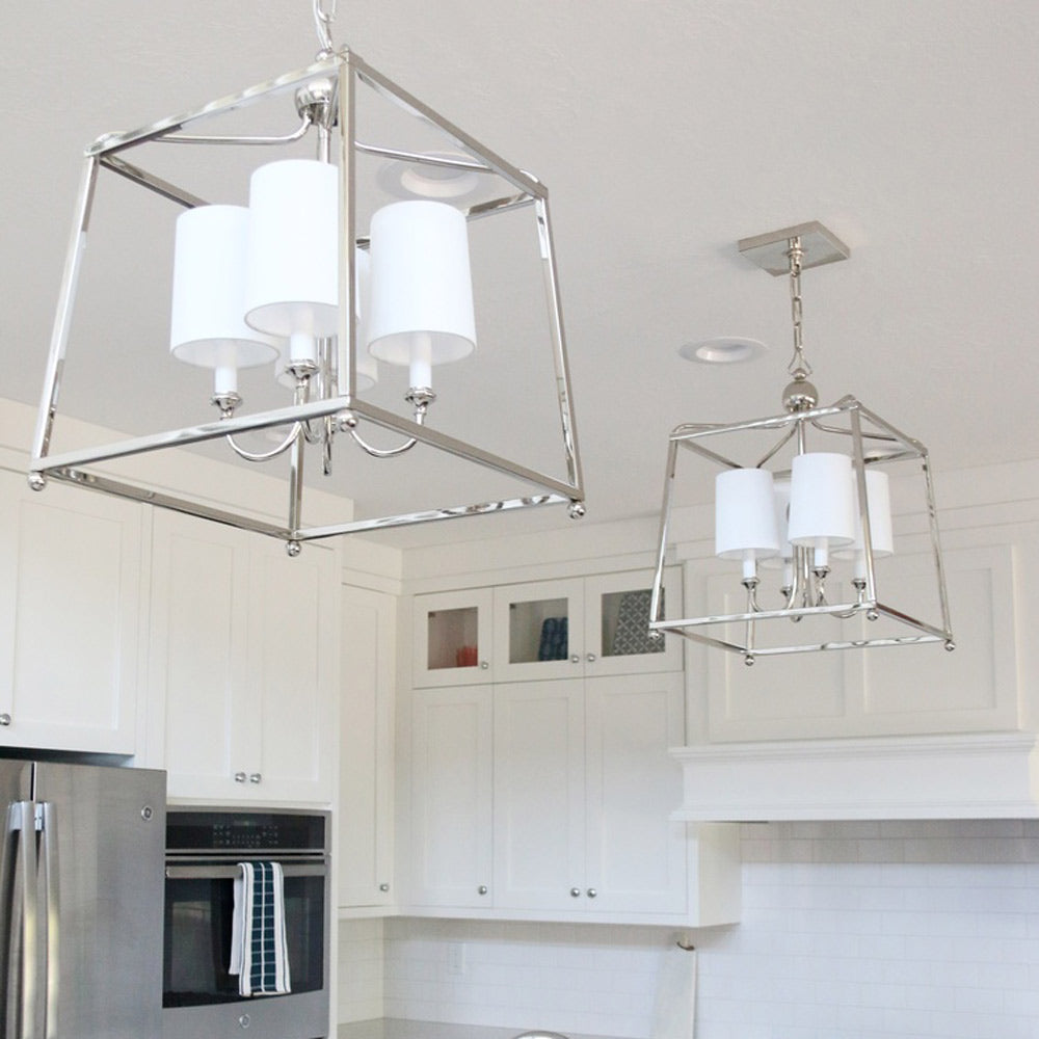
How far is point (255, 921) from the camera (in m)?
3.764
